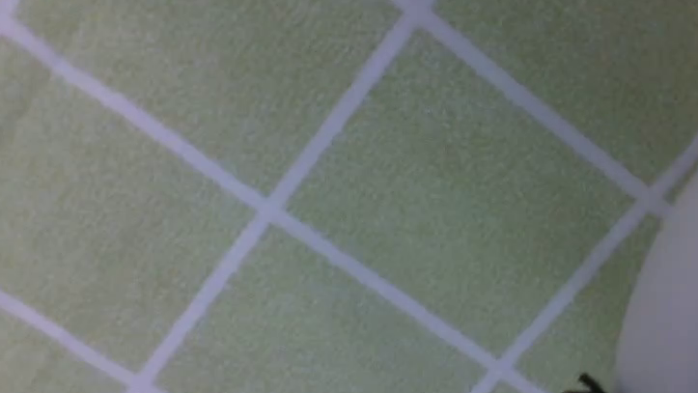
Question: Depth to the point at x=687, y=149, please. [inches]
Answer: approx. 5.2 inches

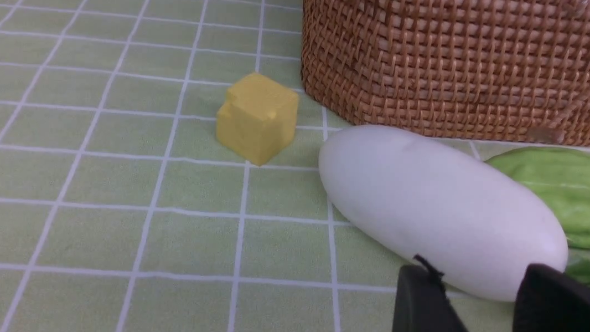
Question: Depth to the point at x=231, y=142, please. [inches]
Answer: approx. 11.4 inches

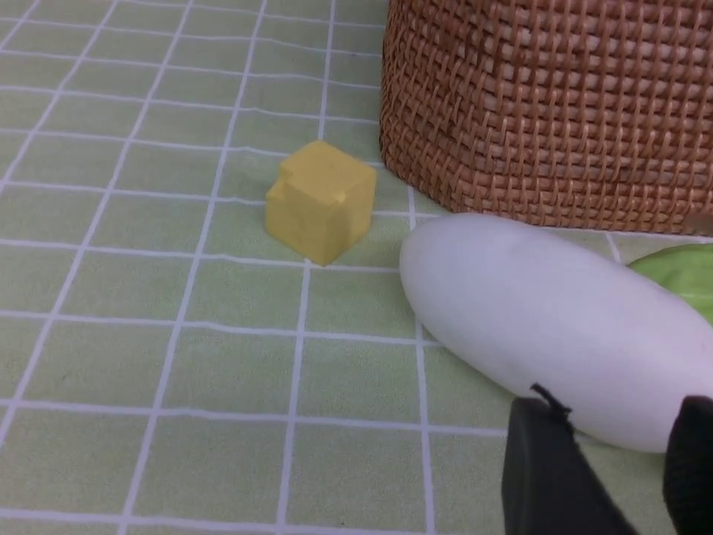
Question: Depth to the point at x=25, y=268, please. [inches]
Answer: approx. 10.7 inches

